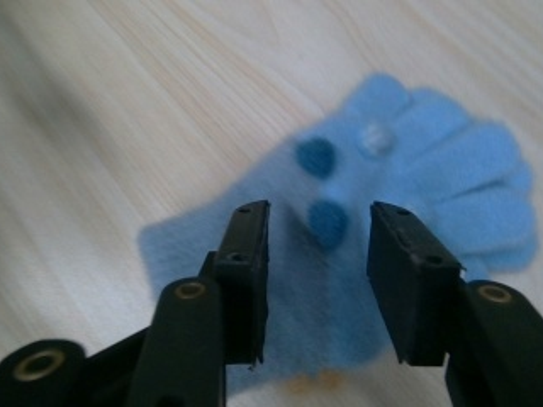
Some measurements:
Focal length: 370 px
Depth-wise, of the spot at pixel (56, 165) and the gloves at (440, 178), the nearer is the gloves at (440, 178).
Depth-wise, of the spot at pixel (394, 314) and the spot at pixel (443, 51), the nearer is the spot at pixel (394, 314).
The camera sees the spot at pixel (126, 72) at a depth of 0.165 metres.
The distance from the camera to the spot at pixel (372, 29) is 0.155 metres.
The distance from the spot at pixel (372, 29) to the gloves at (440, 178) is 0.071 metres.
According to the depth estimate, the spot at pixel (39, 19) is 0.176 metres from the camera.
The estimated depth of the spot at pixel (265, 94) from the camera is 0.154 metres.
